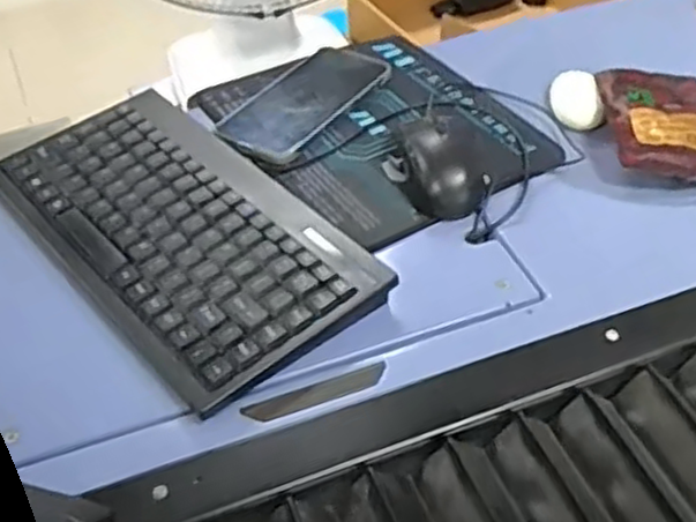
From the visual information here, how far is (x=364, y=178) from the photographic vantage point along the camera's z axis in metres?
0.63

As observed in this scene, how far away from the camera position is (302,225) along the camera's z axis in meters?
0.55

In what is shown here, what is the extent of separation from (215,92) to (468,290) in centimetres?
30.6

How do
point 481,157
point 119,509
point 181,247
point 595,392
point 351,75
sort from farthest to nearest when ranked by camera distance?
point 351,75 → point 481,157 → point 181,247 → point 595,392 → point 119,509

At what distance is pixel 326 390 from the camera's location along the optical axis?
48.1 centimetres

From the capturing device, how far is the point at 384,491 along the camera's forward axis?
0.44 metres

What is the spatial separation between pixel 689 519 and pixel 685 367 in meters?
0.10

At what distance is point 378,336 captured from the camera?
510 millimetres

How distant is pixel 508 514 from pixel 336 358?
13.6 cm

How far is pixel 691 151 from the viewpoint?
650 mm

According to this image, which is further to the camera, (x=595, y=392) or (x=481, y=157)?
(x=481, y=157)

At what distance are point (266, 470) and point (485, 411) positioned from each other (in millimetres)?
128

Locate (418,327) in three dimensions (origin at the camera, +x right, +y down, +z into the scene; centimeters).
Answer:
(4.4, 4.2, 51.5)

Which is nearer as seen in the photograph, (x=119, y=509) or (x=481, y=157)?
(x=119, y=509)

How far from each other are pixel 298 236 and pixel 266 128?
0.15m

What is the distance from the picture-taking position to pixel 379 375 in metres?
0.49

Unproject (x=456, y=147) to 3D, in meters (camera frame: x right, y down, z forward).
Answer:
(0.079, -0.083, 0.602)

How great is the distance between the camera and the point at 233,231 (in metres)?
0.54

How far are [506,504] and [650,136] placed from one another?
35.8 centimetres

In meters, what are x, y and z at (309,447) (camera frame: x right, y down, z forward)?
(-0.021, 0.101, 0.451)

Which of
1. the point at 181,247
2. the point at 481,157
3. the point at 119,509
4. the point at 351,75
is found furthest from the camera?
the point at 351,75

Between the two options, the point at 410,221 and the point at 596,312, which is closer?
the point at 596,312

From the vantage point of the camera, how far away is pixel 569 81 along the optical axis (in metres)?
0.73
